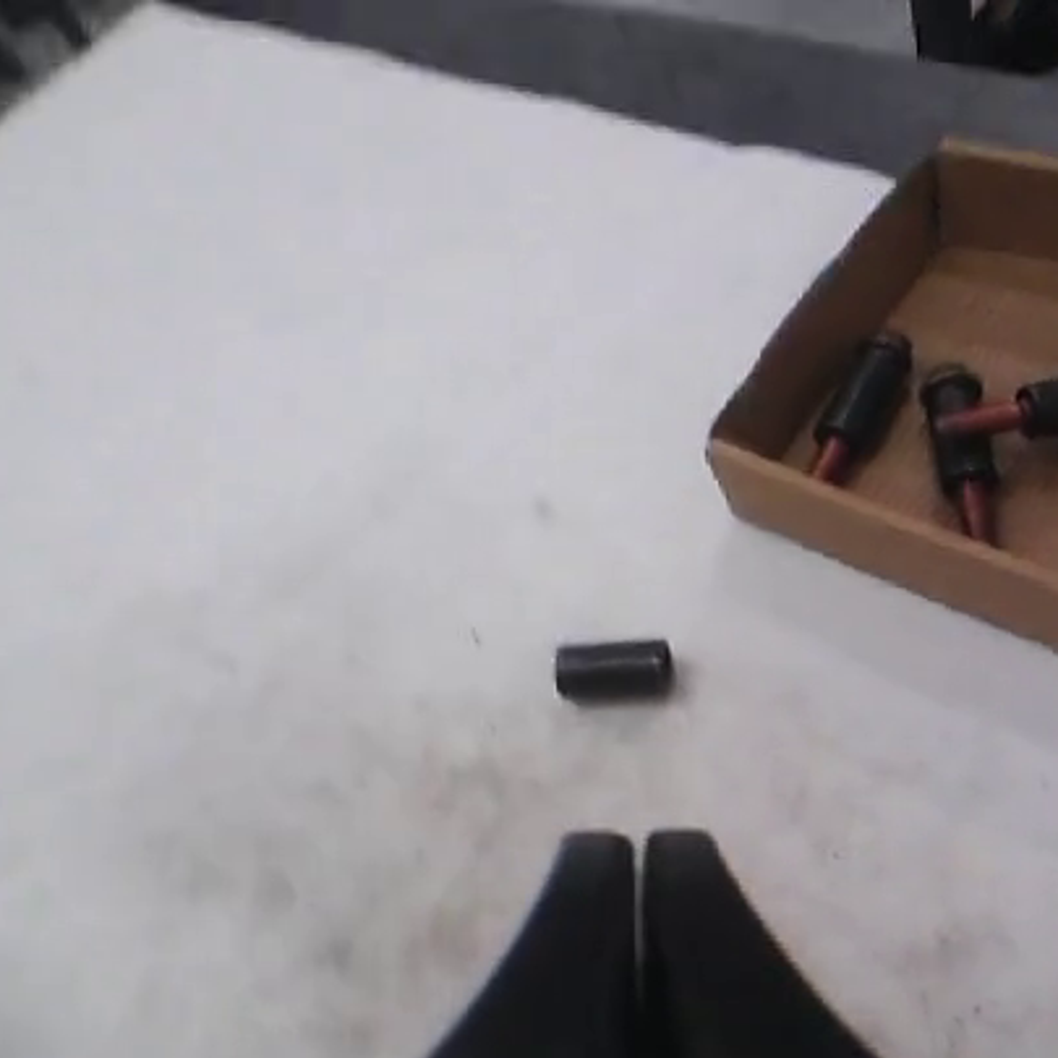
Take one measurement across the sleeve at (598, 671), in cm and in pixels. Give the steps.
True span ≈ 3.7 cm
Endpoints: (554, 675), (671, 667)
Apparent span = √((671 - 554)² + (675 - 667)²) = 117 px
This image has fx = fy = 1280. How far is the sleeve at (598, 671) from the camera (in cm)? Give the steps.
Distance from the camera = focal length · true span / apparent span = 1280 · 3.7 / 117 = 40.5 cm
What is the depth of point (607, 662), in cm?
38.9
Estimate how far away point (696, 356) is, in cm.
47.6
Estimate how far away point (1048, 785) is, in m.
0.348
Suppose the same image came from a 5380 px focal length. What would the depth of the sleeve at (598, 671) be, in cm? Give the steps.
Distance from the camera = focal length · true span / apparent span = 5380 · 3.7 / 117 = 170.1 cm
